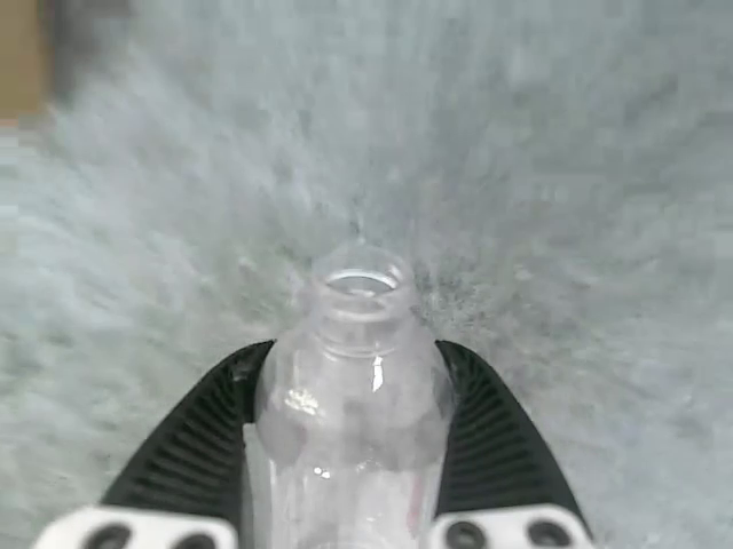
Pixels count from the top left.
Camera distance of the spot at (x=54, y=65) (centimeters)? 14.3 cm
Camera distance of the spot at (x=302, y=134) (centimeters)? 14.7 cm
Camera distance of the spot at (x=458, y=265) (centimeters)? 16.2 cm
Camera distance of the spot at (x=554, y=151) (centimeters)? 14.6 cm
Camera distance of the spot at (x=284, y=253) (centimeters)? 16.3 cm
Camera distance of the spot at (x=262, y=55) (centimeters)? 13.9 cm
